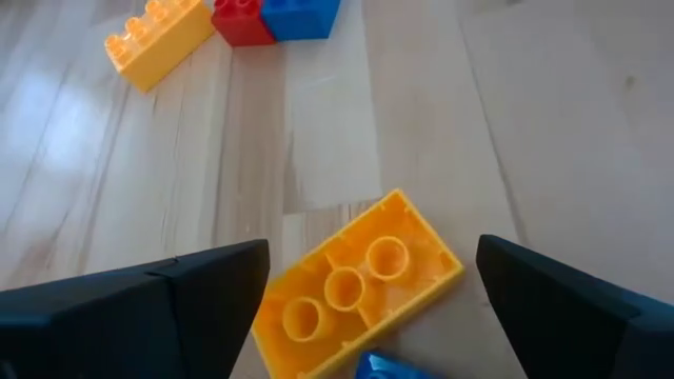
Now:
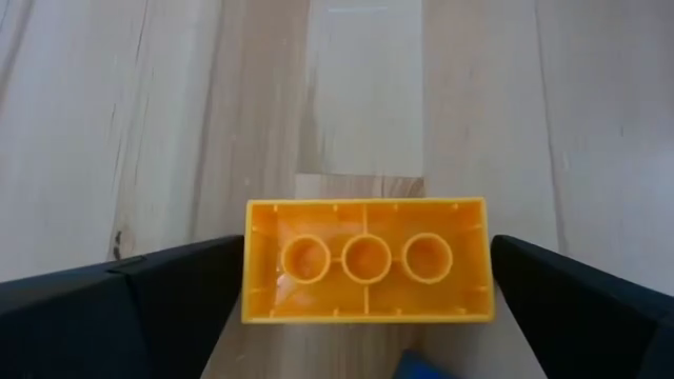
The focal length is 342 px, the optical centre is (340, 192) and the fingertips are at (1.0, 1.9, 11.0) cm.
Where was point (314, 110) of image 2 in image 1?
[293, 161]
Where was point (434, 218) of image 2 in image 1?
[381, 225]
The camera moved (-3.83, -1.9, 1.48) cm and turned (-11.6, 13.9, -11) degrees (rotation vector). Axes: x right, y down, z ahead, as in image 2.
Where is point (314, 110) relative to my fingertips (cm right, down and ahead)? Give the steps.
In image 1: (293, 161)
Lens distortion: small
With the camera's turn undone = (293, 161) rotated by (11.6, -13.9, 11) degrees = (215, 66)
Shift in x = 215 - 314 = -99 px
Pixels from centre = 215 - 340 = -125 px
Depth = (focal length * move right - pixels from centre * move ahead) / shift = (342 * (-3.83) - (-125) * 1.48) / (-99) = (-1309.86 - (-185)) / (-99) = -1124.86 / (-99) = 11.4 cm
Right of the camera = (x - centre x) * depth / focal length = (314 - 340) * 11.4 / 342 = -0.9 cm
Down from the camera = (y - centre y) * depth / focal length = (110 - 192) * 11.4 / 342 = -2.7 cm
From the fingertips = (right, down, depth) - fingertips = (-0.9, -2.7, 11.4) - (1.0, 1.9, 11.0) = (-1.9, -4.6, 0.4) cm
Between the fingers? no
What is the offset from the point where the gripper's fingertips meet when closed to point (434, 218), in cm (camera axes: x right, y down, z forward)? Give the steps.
In image 1: (381, 225)
Lens distortion: small
With the camera's turn undone = (381, 225) rotated by (11.6, -13.9, 11) degrees = (297, 155)
Shift in x = 297 - 434 = -137 px
Pixels from centre = 297 - 340 = -43 px
Depth = (focal length * move right - pixels from centre * move ahead) / shift = (342 * (-3.83) - (-43) * 1.48) / (-137) = (-1309.86 - (-63.64)) / (-137) = -1246.22 / (-137) = 9.1 cm
Right of the camera = (x - centre x) * depth / focal length = (434 - 340) * 9.1 / 342 = 2.5 cm
Down from the camera = (y - centre y) * depth / focal length = (218 - 192) * 9.1 / 342 = 0.7 cm
From the fingertips = (right, down, depth) - fingertips = (2.5, 0.7, 9.1) - (1.0, 1.9, 11.0) = (1.5, -1.2, -1.9) cm
Between the fingers? maybe
